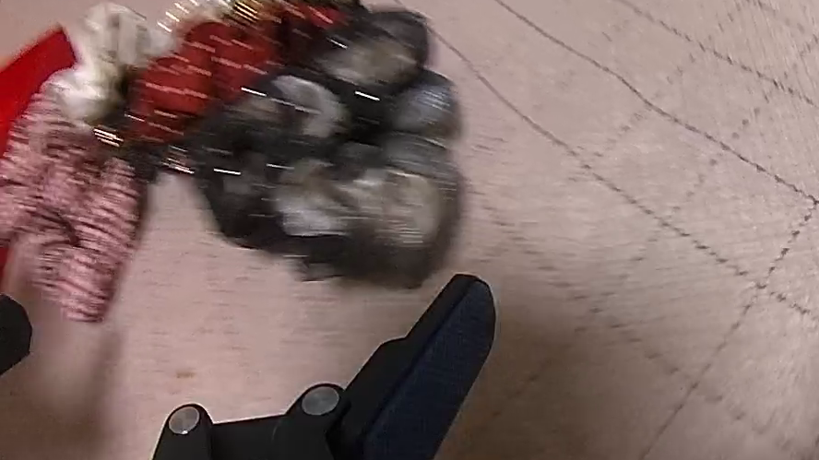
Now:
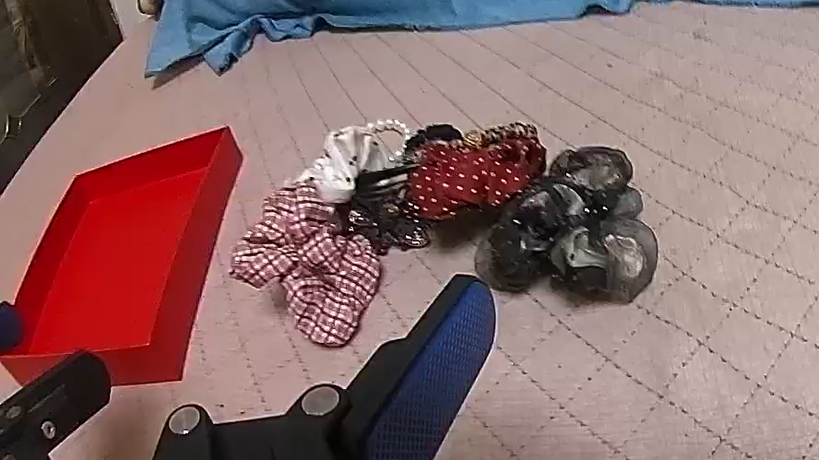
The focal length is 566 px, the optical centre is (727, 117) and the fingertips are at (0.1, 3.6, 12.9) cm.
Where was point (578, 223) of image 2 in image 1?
[313, 148]
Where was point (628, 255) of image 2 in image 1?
[403, 207]
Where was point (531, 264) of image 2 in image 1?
[257, 218]
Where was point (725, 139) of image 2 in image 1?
out of view
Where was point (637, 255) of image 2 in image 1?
[424, 205]
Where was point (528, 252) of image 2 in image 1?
[248, 198]
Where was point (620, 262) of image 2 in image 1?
[382, 221]
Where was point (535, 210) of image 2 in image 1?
[244, 129]
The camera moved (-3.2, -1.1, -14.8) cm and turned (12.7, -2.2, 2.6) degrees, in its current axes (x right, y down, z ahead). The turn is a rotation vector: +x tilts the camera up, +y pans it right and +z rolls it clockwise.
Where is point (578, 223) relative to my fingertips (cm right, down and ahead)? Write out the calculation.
Same point in image 1: (313, 148)
Lens distortion: too large to triangulate
Depth ≈ 26.9 cm
Right of the camera ≈ -7.3 cm
Down from the camera ≈ 5.2 cm
From the fingertips = (right, down, depth) − fingertips = (-7.3, 5.2, 26.9) − (0.1, 3.6, 12.9) = (-7.4, 1.6, 14.0) cm
Between the fingers? no
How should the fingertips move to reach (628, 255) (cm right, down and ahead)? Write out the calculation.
Same point in image 1: (403, 207)
Lens distortion: too large to triangulate
Depth ≈ 27.2 cm
Right of the camera ≈ -4.9 cm
Down from the camera ≈ 6.9 cm
From the fingertips = (right, down, depth) − fingertips = (-4.9, 6.9, 27.2) − (0.1, 3.6, 12.9) = (-5.0, 3.3, 14.3) cm
Between the fingers? no
